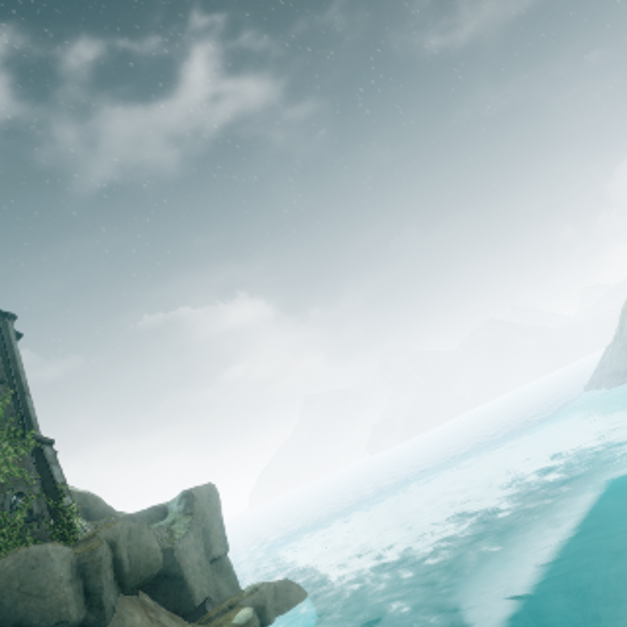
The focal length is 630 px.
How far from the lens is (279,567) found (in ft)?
258

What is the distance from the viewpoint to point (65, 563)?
68.0 ft

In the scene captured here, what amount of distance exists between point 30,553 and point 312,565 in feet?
199

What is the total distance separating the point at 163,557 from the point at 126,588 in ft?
8.28

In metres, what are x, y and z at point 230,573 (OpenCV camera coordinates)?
(-3.79, 10.42, 28.38)

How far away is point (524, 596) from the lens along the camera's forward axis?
35.8m

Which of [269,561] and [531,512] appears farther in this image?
[269,561]

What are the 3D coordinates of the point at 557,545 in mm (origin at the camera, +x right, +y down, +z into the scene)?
(12504, 11707, 38256)

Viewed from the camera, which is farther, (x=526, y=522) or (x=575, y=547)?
(x=526, y=522)

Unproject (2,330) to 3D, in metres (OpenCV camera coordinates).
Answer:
(-13.21, 0.59, 25.54)

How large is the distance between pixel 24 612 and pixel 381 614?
129 ft

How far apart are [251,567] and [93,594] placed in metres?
62.8

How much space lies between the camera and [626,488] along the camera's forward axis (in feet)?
137

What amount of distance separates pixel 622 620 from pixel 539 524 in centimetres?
2017

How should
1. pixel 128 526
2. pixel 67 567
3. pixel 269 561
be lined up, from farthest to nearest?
1. pixel 269 561
2. pixel 128 526
3. pixel 67 567

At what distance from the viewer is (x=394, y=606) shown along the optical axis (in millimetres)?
55490

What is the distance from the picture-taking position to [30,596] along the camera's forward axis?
64.1 feet

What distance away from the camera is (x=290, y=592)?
25604 millimetres

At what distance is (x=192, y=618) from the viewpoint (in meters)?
25.3

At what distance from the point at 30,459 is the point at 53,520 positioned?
2357mm

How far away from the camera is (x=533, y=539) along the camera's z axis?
47.8 m

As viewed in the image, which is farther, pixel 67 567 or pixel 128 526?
pixel 128 526

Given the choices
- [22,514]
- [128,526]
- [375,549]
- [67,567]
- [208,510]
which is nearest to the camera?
[67,567]
